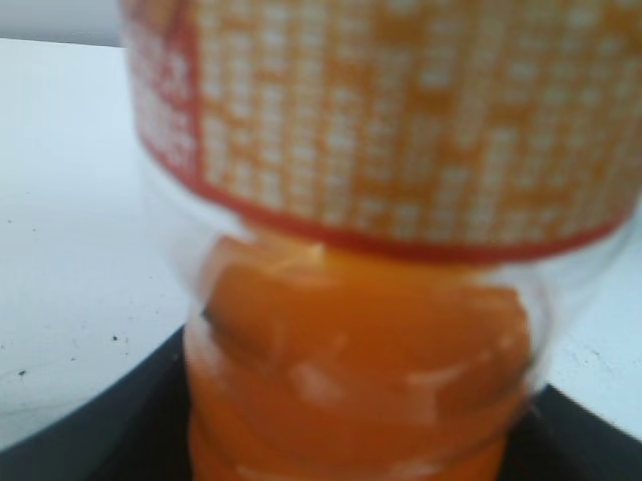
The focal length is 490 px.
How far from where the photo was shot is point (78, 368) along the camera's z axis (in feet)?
0.551
